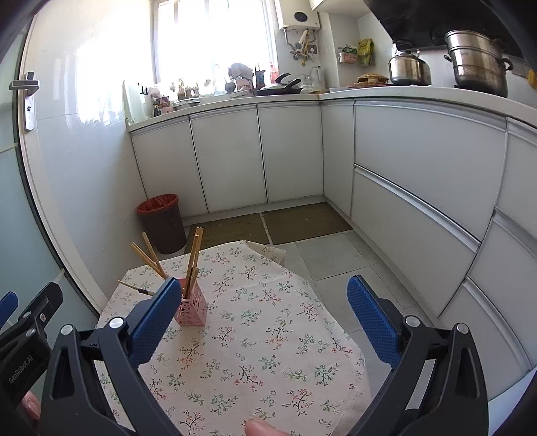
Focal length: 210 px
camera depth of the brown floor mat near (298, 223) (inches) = 50.7
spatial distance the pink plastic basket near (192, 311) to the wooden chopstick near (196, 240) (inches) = 6.2
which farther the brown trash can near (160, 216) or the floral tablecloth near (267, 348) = brown trash can
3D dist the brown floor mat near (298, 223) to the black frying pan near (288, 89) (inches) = 34.3
